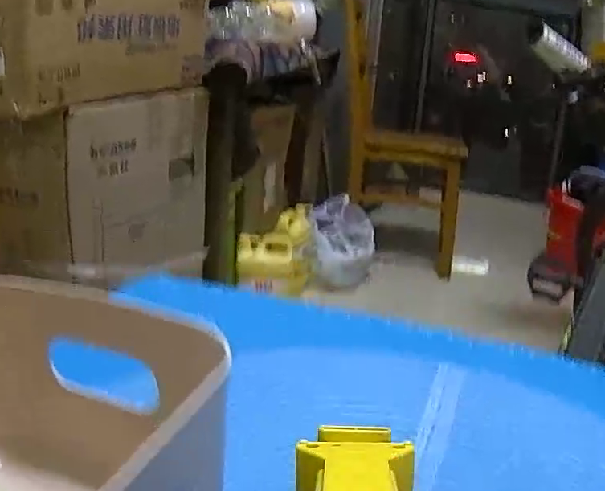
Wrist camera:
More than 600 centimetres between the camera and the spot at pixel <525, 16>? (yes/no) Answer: no
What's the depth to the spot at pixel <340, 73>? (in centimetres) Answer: Around 194.5 centimetres.
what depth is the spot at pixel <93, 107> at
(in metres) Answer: Around 0.885 metres.
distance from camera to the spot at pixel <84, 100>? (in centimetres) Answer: About 87.4 centimetres.
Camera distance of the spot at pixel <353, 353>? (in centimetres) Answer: Roughly 50.1 centimetres from the viewpoint.
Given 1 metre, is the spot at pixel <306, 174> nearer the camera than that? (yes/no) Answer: no
